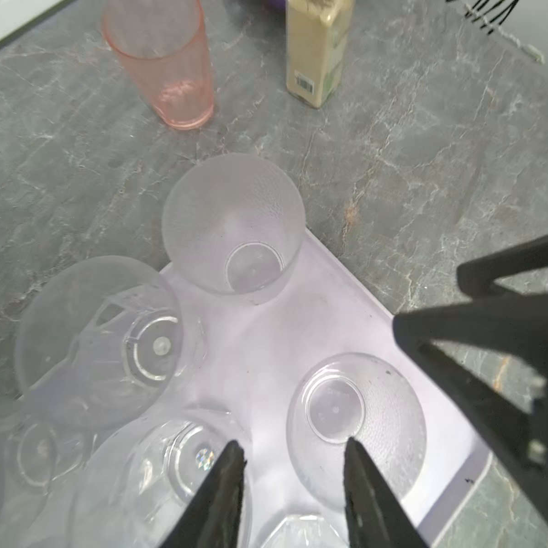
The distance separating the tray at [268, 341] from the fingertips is 154 millimeters.
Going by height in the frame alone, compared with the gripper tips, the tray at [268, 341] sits higher.
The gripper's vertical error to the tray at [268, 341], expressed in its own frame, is 65 millimeters down.
